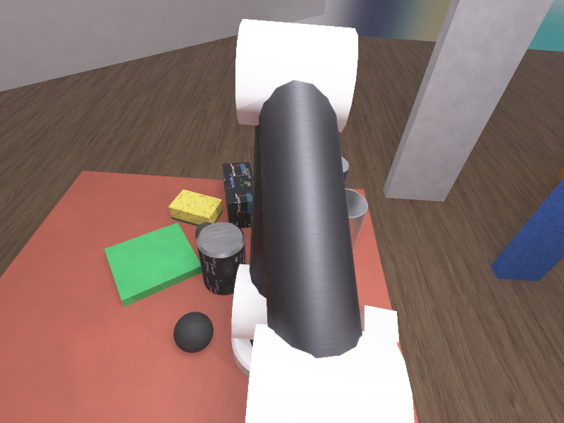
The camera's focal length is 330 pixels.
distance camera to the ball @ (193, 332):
0.457 meters
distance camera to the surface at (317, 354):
0.213 meters
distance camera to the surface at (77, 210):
0.683 meters
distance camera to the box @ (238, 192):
0.643 meters
